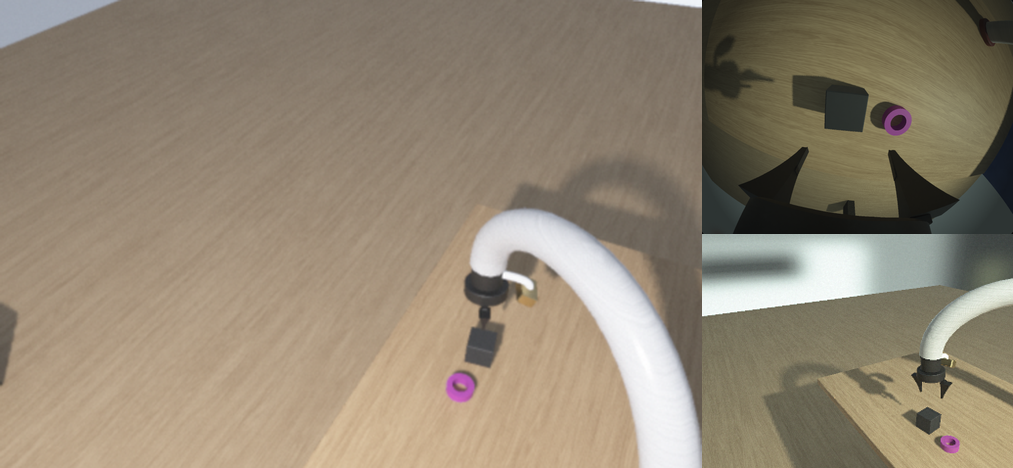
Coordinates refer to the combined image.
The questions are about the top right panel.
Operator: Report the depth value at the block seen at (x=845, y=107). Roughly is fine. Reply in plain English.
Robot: About 16 centimeters.
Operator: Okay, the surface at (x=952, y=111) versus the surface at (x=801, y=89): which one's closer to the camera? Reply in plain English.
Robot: The surface at (x=801, y=89) is nearer.
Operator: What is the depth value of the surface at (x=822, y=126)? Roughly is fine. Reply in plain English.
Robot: The camera is 22 centimeters from the surface at (x=822, y=126).
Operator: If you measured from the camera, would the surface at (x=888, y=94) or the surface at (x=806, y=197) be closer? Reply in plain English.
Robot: The surface at (x=888, y=94) is nearer.
